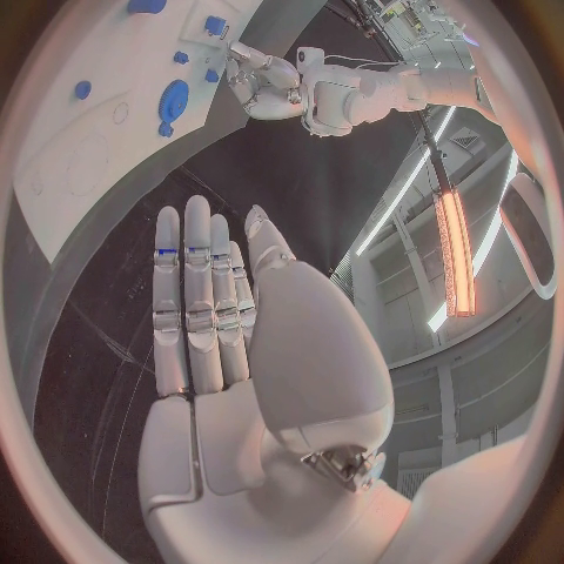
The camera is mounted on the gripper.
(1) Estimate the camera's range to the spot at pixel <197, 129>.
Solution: approximately 11.6 inches
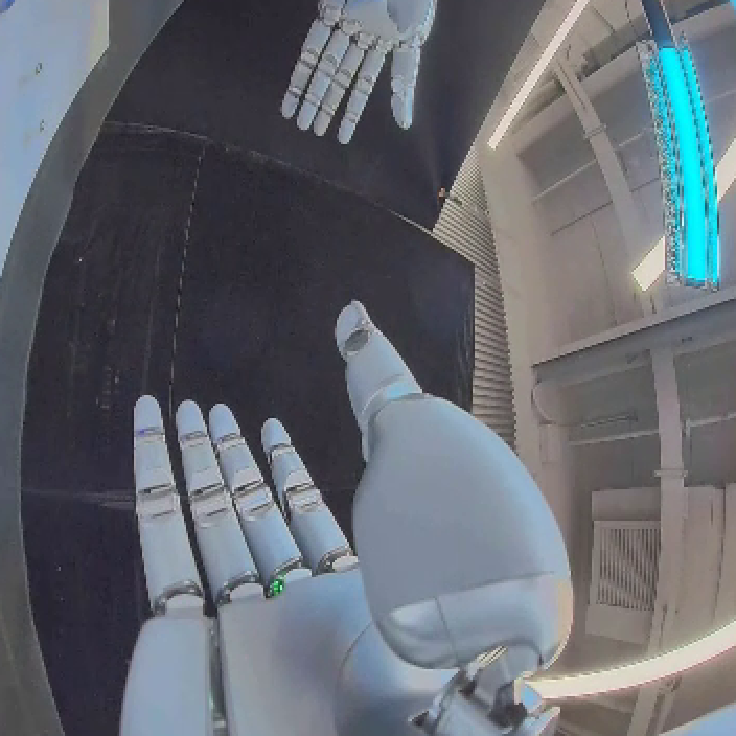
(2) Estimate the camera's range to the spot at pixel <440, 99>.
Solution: approximately 37.7 inches
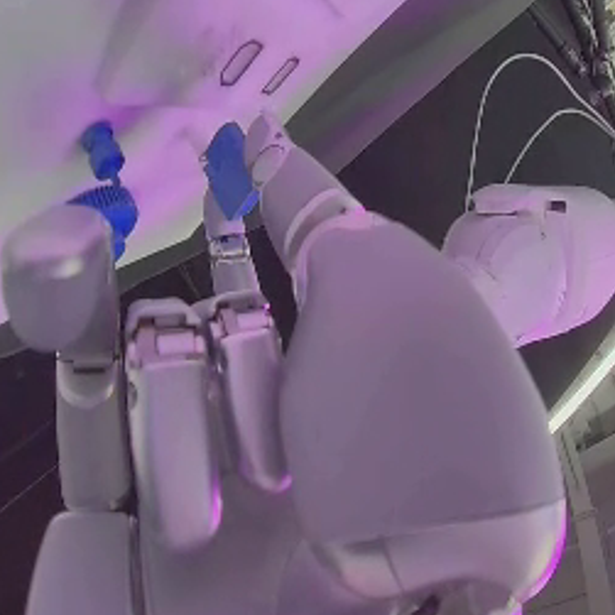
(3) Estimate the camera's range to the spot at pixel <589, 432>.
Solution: approximately 90.7 inches
